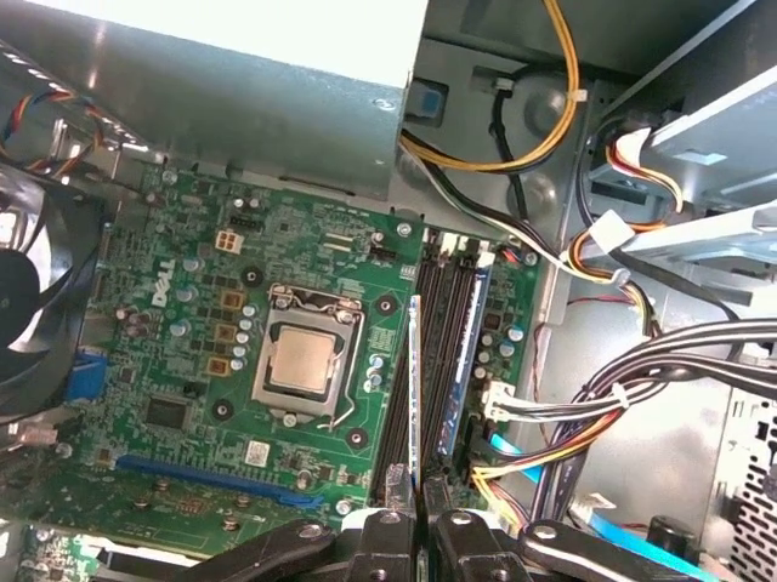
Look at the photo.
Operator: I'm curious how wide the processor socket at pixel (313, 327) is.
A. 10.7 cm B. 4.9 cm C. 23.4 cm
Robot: B. 4.9 cm
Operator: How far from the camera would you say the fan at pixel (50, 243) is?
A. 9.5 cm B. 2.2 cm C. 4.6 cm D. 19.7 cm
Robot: D. 19.7 cm
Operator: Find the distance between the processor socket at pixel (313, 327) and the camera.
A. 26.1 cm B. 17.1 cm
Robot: A. 26.1 cm
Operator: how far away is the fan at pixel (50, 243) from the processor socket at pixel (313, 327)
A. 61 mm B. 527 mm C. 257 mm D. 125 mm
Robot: D. 125 mm
